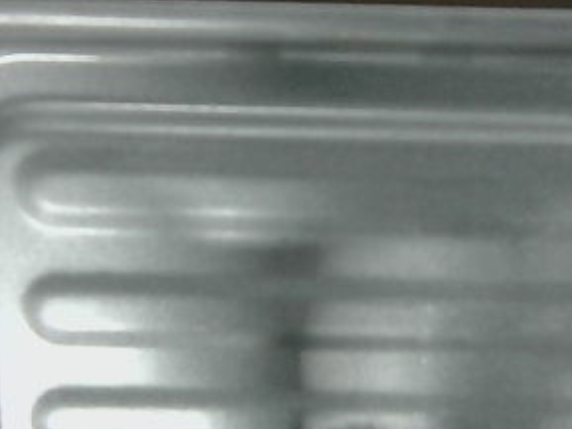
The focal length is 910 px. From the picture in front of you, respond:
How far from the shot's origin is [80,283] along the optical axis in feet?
0.492

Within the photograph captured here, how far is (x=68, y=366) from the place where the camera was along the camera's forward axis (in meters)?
0.154

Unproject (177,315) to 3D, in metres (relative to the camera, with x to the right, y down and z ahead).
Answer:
(-0.018, 0.017, 0.151)

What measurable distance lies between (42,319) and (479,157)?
7.6 centimetres

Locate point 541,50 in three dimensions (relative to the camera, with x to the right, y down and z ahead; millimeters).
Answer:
(38, -24, 135)

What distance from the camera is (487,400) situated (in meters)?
0.154

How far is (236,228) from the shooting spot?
14.7 cm

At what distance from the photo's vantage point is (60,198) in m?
0.146

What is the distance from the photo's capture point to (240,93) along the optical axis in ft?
0.460

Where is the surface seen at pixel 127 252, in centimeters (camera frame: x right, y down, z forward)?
(-2.6, 0.6, 14.8)

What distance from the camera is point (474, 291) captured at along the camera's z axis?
0.148 m

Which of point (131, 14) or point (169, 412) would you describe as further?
point (169, 412)

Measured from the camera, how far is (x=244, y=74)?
0.457 ft

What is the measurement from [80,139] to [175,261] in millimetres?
25

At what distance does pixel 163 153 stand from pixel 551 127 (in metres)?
0.060

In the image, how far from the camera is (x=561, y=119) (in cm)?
14.0

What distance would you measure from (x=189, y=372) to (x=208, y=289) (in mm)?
15
